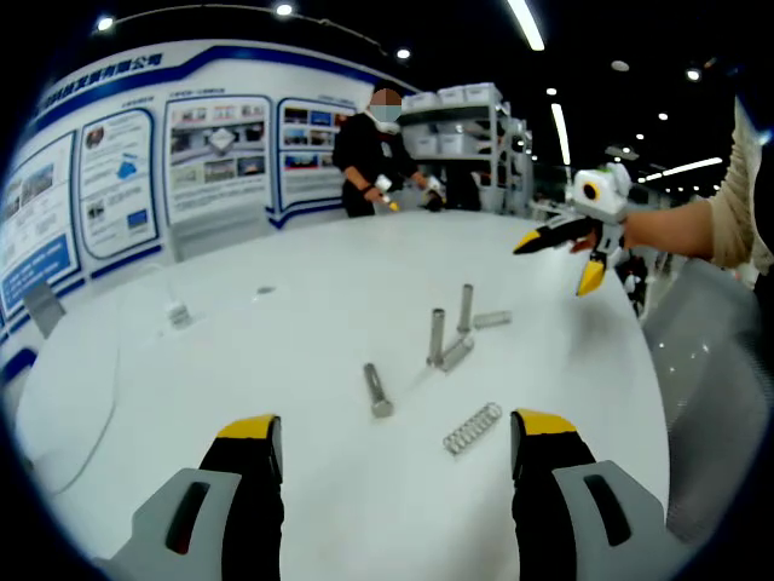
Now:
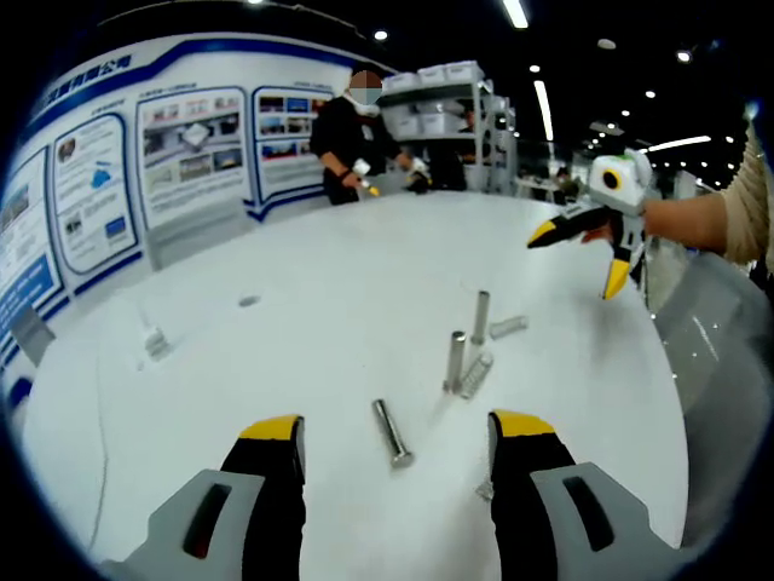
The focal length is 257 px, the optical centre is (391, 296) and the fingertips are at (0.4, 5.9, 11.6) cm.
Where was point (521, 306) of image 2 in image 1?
[508, 305]
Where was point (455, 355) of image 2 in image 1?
[436, 329]
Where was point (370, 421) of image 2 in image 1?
[359, 384]
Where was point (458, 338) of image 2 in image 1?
[437, 314]
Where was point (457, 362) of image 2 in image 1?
[438, 336]
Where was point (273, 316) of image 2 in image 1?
[285, 304]
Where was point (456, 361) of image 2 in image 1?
[437, 335]
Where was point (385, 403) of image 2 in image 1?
[373, 366]
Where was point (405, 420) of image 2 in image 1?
[389, 381]
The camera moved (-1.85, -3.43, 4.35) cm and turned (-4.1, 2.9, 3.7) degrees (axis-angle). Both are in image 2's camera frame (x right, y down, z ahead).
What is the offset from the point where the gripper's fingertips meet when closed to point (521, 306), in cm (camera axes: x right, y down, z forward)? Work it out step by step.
Match in image 1: (508, 305)
Lens distortion: too large to triangulate
Depth ~ 31.4 cm
Right of the camera ~ 17.6 cm
Down from the camera ~ 1.4 cm
From the fingertips = (right, down, depth) - fingertips = (17.6, 1.4, 31.4) - (0.4, 5.9, 11.6) = (17.2, -4.5, 19.8) cm
Between the fingers? no
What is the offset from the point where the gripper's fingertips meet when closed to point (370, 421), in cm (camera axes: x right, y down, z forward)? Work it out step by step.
Match in image 1: (359, 384)
Lens distortion: too large to triangulate
Depth ~ 18.3 cm
Right of the camera ~ -1.6 cm
Down from the camera ~ 9.8 cm
From the fingertips = (right, down, depth) - fingertips = (-1.6, 9.8, 18.3) - (0.4, 5.9, 11.6) = (-2.0, 3.9, 6.7) cm
Between the fingers? no
